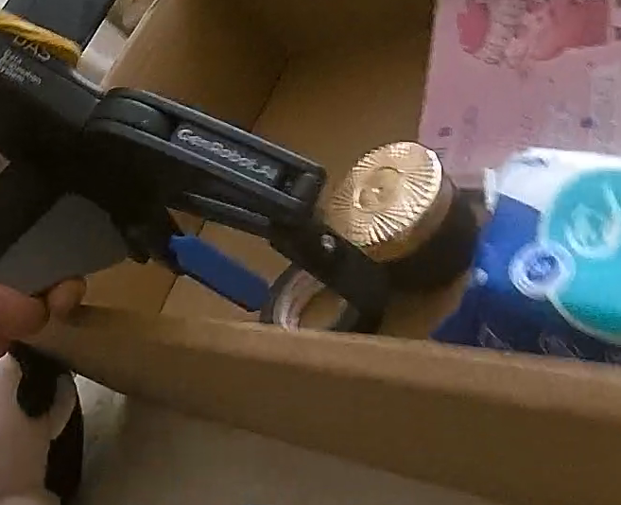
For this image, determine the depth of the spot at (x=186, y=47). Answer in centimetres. 45.4
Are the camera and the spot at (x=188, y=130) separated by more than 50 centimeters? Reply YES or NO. NO
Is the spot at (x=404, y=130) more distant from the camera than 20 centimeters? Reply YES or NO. YES
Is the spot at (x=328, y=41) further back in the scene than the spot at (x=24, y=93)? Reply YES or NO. YES
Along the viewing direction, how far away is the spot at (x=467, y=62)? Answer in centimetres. 35.4
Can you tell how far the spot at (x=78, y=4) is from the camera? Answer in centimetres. 24.6
